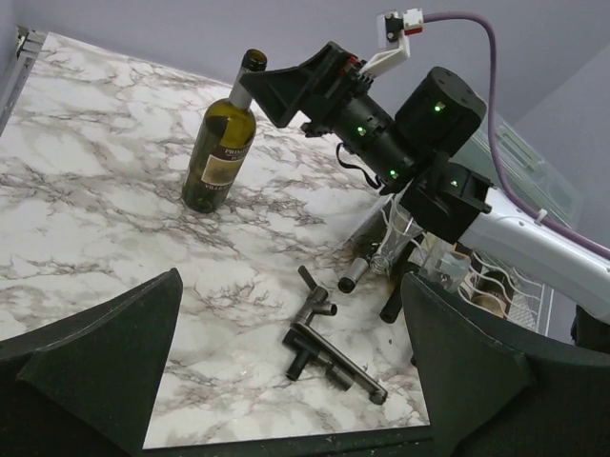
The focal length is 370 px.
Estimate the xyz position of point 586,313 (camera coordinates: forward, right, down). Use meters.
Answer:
(0.409, 0.309, 0.089)

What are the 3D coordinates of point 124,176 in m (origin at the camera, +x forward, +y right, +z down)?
(0.610, -0.302, -0.093)

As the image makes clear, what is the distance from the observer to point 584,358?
64mm

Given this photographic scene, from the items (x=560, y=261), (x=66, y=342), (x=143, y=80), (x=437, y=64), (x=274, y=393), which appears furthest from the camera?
(x=437, y=64)

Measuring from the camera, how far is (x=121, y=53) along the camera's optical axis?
755 millimetres

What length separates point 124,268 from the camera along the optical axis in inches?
21.04

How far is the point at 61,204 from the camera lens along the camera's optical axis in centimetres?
54.1

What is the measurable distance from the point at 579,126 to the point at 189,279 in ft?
3.210

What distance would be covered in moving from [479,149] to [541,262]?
48.8cm

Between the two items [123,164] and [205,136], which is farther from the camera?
[123,164]

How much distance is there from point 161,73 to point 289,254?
46.7cm

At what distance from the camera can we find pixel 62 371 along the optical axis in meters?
0.077

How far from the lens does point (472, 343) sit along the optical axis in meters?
0.087

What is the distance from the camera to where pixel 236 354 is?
544mm

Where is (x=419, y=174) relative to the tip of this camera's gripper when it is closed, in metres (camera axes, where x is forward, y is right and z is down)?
(0.250, 0.126, -0.081)

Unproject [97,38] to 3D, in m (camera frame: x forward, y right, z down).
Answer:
(0.728, -0.415, -0.384)

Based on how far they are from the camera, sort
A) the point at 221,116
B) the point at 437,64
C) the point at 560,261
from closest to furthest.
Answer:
the point at 560,261 < the point at 221,116 < the point at 437,64

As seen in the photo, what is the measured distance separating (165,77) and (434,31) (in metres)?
0.583

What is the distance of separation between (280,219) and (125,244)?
0.897 feet

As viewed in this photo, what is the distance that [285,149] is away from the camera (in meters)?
0.817

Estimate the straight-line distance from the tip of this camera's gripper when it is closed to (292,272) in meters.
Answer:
0.513

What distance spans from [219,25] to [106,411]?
0.803m

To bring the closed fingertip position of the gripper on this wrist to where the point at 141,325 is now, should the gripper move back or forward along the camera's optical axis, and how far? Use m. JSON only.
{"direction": "back", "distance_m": 0.035}

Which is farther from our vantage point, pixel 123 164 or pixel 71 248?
pixel 123 164

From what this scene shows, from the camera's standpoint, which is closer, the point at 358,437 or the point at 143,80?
the point at 358,437

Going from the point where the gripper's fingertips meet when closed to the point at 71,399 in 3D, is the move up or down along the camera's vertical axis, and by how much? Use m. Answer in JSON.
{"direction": "down", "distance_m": 0.018}

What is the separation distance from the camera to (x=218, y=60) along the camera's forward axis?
801 millimetres
